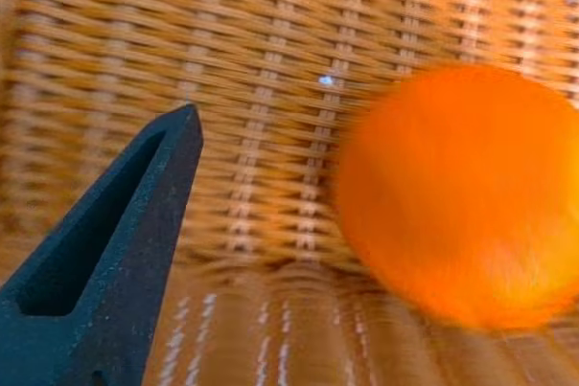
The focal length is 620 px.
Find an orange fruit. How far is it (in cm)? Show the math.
Pixel: (470, 164)
Edges: (444, 319), (487, 67)
Size in the image = sqrt((487 - 444)**2 + (319 - 67)**2) = 256 px
True size ~ 6.3 cm
Depth = focal length * true size / size in the image = 620 * 6.3 / 256 = 15.3 cm
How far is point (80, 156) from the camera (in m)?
0.195
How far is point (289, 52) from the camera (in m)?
0.211
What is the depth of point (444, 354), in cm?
18.2
